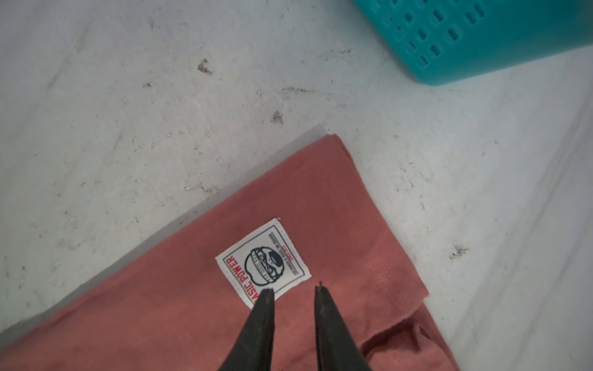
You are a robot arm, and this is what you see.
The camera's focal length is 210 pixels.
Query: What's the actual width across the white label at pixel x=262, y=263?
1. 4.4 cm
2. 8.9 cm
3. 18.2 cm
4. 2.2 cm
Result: 1.
